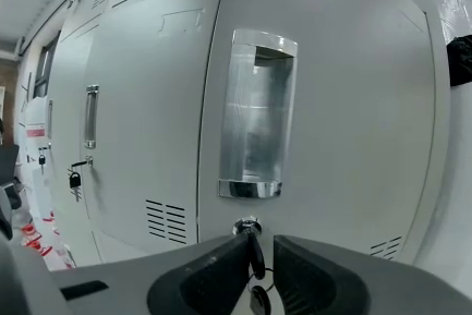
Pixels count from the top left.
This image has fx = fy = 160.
Input: How wide does the recessed metal handle measure (inches)? A rough figure will do. Spell it out.
Output: three inches
Input: From the camera, how far is the recessed metal handle (inches)? A rough figure will do. Spell it out.
Output: seven inches
